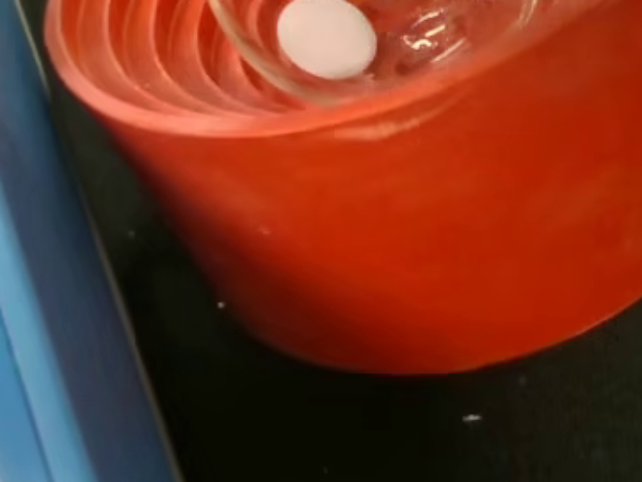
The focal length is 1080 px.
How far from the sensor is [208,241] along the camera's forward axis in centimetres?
14.4

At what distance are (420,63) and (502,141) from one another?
2.1 cm

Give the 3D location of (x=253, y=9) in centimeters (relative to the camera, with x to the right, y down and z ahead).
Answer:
(-0.9, -3.0, 14.2)

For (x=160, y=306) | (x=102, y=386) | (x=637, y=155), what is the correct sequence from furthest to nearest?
(x=160, y=306) > (x=637, y=155) > (x=102, y=386)

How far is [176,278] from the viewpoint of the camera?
181 mm

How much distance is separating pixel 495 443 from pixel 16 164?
6.9 cm

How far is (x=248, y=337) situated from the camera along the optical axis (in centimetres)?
16.7

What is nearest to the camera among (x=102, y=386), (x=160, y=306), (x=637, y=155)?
(x=102, y=386)

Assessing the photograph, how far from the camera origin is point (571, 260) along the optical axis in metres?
0.137

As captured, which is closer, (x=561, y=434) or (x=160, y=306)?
(x=561, y=434)

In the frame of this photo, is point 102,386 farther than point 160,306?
No

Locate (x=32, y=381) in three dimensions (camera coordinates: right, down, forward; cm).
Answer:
(-2.7, 1.3, 10.3)

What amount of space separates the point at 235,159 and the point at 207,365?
51mm

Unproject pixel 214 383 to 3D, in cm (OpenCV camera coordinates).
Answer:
(-1.6, 2.2, 16.4)

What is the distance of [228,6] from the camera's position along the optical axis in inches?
5.70

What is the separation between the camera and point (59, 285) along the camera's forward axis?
0.114 metres

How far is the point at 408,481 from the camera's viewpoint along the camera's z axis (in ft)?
0.467

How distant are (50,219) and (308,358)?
0.051 meters

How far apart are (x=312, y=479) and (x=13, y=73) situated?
0.067 meters

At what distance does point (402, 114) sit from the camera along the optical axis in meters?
0.116

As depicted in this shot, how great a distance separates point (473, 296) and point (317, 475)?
33 mm

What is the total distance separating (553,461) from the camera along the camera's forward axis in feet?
0.450

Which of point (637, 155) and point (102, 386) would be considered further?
point (637, 155)
